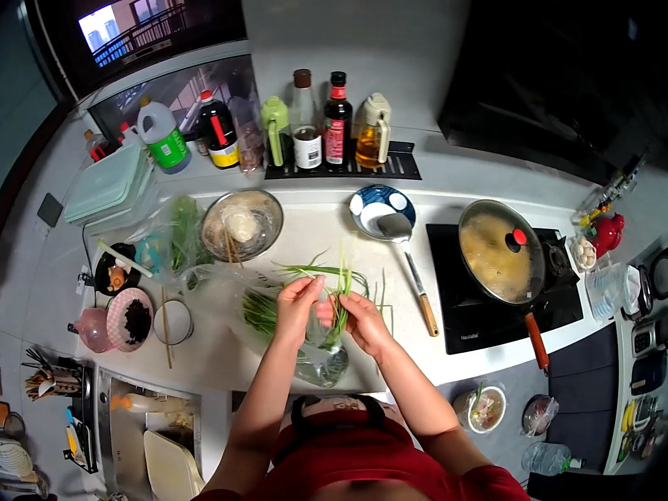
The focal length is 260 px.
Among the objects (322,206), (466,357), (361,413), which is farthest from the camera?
(322,206)

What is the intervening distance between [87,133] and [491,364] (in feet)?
5.105

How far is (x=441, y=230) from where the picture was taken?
0.833 meters

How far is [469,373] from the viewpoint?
0.592 m

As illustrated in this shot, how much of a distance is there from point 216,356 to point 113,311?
38.2 centimetres

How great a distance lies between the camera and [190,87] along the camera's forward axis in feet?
17.788

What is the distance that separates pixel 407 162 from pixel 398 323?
0.445 meters

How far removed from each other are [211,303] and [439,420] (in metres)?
0.602

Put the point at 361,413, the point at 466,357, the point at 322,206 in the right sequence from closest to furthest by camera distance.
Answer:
the point at 361,413
the point at 466,357
the point at 322,206

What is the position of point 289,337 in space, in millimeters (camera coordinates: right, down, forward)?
(-65, 131, 367)

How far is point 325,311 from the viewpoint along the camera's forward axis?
0.425m

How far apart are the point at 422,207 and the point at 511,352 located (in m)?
0.603

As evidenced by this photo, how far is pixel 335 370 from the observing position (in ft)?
1.804

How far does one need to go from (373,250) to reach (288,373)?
1.677ft

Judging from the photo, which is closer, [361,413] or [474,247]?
[361,413]

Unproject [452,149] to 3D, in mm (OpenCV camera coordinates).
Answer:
(427, -356, 796)

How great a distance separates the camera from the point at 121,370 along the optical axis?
53.1cm

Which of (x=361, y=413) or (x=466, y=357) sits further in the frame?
(x=466, y=357)

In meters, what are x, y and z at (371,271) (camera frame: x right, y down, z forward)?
(0.113, 0.063, 0.763)

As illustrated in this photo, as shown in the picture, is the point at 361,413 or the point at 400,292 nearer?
the point at 361,413

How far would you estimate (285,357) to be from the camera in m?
0.362

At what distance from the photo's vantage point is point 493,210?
71.2cm

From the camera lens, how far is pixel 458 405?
113.0cm
